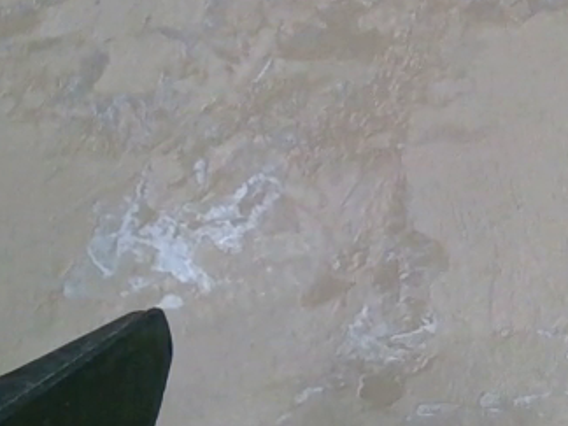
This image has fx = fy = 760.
Give me the direct distance from point (169, 423) to point (560, 286). [cm] No need to be exact. Just the number.
13

Tell me if point (169, 423) is nearer to the camera than 40 cm. Return a boolean.
true

What's the camera's distance to point (244, 340), in cm? No need to be exact. Just the number.
25

